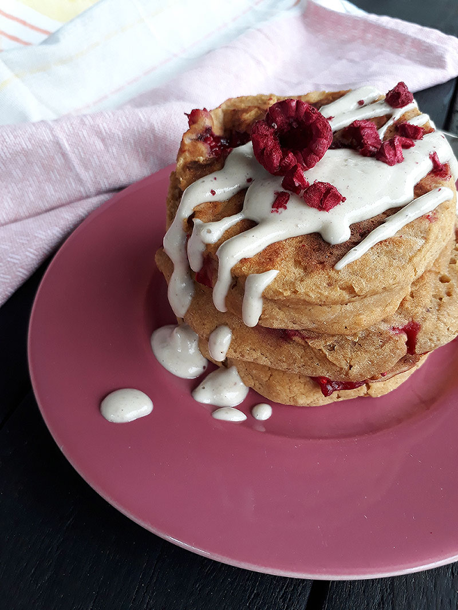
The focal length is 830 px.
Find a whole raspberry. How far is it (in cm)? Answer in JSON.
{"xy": [291, 137], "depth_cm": 25.5}
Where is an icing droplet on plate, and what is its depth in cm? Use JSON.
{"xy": [221, 388], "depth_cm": 27.7}
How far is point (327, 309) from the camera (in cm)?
24.0
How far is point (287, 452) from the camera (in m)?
0.26
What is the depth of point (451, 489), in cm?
24.3
